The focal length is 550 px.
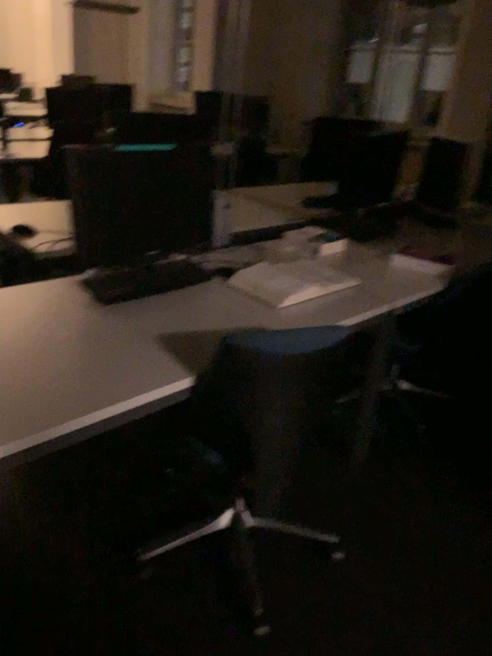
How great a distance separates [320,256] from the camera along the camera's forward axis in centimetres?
215

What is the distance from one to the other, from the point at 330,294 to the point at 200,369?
634 millimetres

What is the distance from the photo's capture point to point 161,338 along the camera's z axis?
1478 mm

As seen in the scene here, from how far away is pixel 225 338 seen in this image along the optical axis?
1363 millimetres

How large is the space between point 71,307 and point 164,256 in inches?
16.2

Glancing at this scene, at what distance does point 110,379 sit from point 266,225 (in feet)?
4.08

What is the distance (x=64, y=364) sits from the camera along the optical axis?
1.32 metres

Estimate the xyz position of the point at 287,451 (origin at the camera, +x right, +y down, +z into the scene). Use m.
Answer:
(0.11, 0.34, 1.45)

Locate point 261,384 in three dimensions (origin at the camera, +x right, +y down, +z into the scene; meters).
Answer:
(0.04, 0.16, 1.34)

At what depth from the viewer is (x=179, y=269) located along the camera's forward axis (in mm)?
1877

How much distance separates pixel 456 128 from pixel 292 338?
215cm

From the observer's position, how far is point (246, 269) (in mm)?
1987

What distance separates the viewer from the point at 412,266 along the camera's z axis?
218 cm

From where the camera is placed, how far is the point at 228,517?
70.9 inches

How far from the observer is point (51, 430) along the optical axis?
1.11m

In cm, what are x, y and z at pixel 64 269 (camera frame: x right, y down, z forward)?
(-73, -21, 221)
